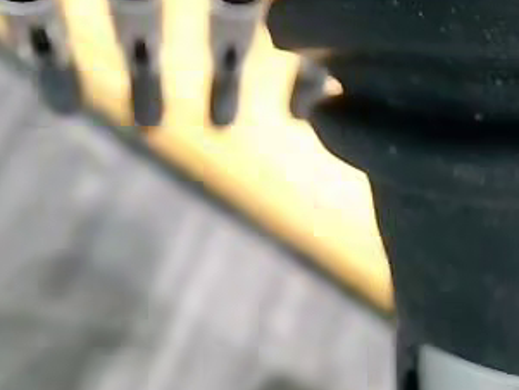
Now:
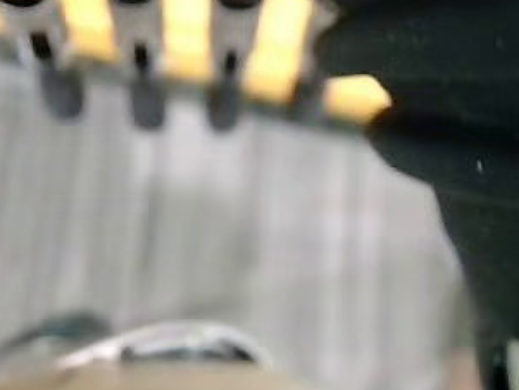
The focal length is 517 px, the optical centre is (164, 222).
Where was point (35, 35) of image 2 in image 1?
on the gripper
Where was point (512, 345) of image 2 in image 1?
on the gripper
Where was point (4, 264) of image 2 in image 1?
out of view
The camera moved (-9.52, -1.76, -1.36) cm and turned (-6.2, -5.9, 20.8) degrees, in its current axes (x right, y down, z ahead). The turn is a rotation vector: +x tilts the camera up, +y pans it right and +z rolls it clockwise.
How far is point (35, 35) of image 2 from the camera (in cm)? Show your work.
Same point in image 1: it moves with the camera, so can't triangulate
Estimated depth ≈ 12.6 cm
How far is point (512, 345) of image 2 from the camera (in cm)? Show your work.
Same point in image 1: it moves with the camera, so can't triangulate
Estimated depth ≈ 8.8 cm
